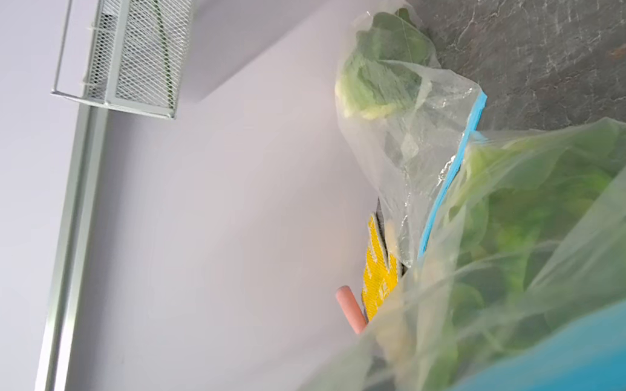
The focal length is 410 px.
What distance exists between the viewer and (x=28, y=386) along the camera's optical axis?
2.034 feet

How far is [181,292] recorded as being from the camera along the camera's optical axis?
64.8 cm

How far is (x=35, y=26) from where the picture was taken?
586 mm

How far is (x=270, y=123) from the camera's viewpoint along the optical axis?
649 millimetres

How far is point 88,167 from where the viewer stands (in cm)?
60.1

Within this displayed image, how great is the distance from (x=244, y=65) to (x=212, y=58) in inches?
1.65

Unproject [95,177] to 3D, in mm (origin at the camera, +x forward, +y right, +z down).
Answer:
(598, -259, -26)

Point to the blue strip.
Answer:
(528, 368)

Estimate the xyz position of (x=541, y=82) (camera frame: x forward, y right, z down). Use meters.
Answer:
(0.306, 0.193, -0.090)

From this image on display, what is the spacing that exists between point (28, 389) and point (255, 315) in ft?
0.851

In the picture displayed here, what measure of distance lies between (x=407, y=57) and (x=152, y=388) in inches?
21.27

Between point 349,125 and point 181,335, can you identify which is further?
point 181,335

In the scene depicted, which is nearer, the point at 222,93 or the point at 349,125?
the point at 349,125

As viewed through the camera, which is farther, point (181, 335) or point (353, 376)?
point (181, 335)

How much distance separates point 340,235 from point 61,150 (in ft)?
1.237

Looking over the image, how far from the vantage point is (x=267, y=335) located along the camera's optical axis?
675mm

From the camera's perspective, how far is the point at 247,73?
0.636 m

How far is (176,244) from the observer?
0.641 meters
